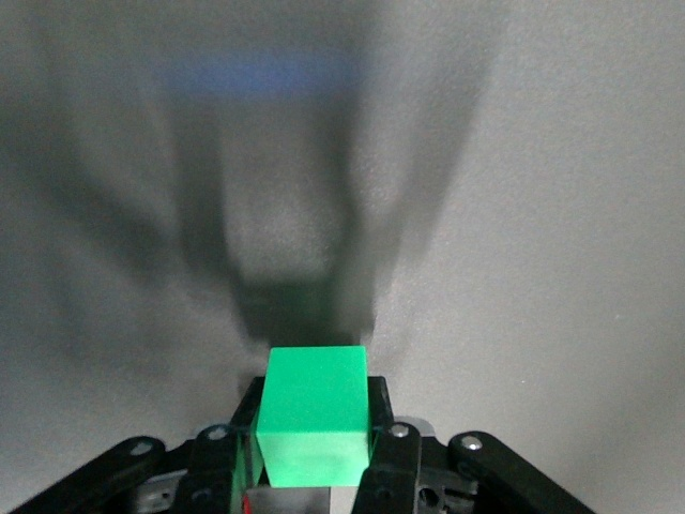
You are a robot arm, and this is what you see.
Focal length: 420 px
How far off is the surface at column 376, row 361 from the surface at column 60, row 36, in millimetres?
147 millimetres
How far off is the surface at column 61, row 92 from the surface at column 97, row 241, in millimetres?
46 millimetres
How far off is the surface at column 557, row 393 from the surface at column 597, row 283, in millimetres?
65 millimetres
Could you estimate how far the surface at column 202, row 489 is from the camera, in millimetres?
88 millimetres
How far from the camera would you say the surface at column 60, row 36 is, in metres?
0.101 metres
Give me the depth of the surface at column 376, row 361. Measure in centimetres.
17.4 centimetres
